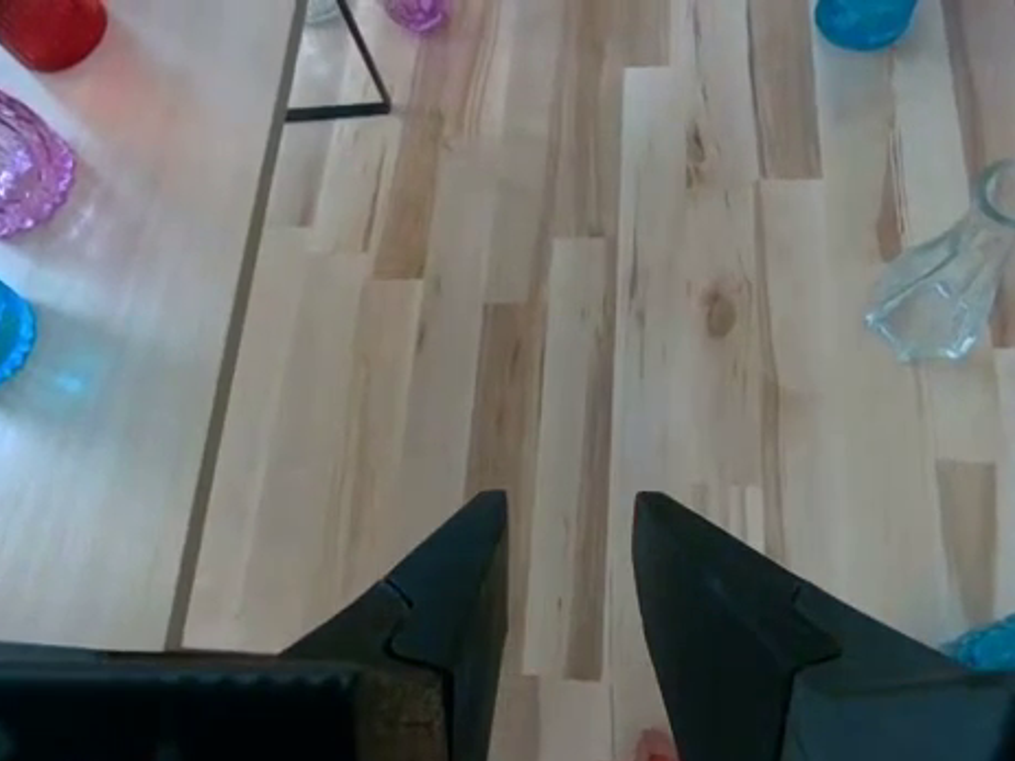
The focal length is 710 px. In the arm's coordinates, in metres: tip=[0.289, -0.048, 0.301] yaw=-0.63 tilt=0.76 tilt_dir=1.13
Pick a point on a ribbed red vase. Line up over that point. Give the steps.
Ribbed red vase: at (51, 31)
Going straight down, the gripper lands at: (633, 646)
Offset right in the picture ≈ -0.292 m
Offset up in the picture ≈ 0.314 m
Picture right, in the arm's axes = (cos(yaw), sin(yaw)) = (cos(-0.63), sin(-0.63)) = (0.808, -0.589)
Picture up, in the arm's axes = (-sin(yaw), cos(yaw)) = (0.589, 0.808)
Move = offset right × picture right + offset up × picture up = -0.292 × (0.808, -0.589) + 0.314 × (0.589, 0.808) = (-0.051, 0.426) m
Goal = tip + move = (0.289, -0.048) + (-0.051, 0.426) = (0.238, 0.378) m
Length of the move = √((-0.051)² + 0.426²) = 0.429 m
Lined up already (within 0.02 m)? 0.429 ≥ 0.02, so no
